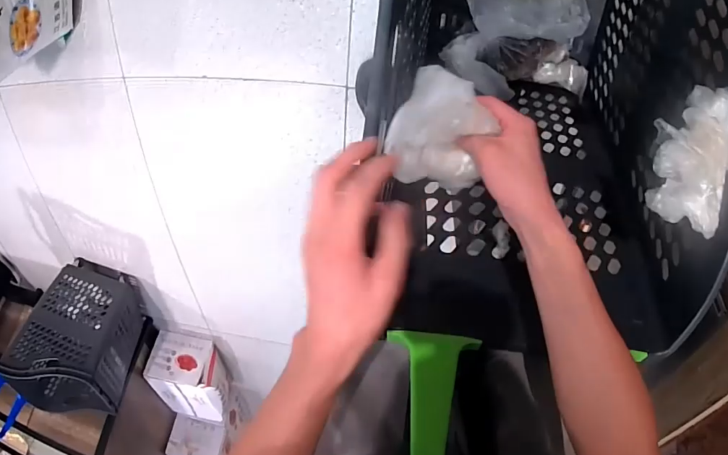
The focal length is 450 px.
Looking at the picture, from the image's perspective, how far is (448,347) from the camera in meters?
0.448

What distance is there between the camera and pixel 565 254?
0.341m

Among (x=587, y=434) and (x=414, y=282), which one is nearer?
(x=587, y=434)

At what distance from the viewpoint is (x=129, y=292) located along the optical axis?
1.613 m

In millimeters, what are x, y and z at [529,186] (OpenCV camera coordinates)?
(138, -35, 353)

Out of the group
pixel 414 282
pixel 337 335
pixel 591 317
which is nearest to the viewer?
pixel 337 335

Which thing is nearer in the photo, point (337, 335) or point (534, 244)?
point (337, 335)

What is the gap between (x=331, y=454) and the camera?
46.8cm

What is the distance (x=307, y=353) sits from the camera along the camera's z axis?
309mm

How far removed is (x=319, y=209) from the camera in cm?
28.9

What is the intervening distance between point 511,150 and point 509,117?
34 mm

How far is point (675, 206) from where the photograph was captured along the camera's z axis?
373 millimetres

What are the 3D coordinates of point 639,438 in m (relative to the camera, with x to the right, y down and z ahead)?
(0.220, 0.170, 0.279)

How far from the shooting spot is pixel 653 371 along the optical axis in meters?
0.446

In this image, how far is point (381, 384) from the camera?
1.684 ft

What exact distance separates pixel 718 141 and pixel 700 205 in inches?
2.78

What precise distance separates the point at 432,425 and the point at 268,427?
0.570 ft

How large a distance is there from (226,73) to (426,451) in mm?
906

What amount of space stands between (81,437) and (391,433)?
63.79 inches

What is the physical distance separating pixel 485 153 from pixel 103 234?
1549 millimetres

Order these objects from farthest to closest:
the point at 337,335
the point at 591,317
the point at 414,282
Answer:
the point at 414,282 → the point at 591,317 → the point at 337,335

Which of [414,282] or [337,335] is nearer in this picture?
[337,335]

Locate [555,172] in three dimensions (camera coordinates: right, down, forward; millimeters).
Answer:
(288, -87, 629)
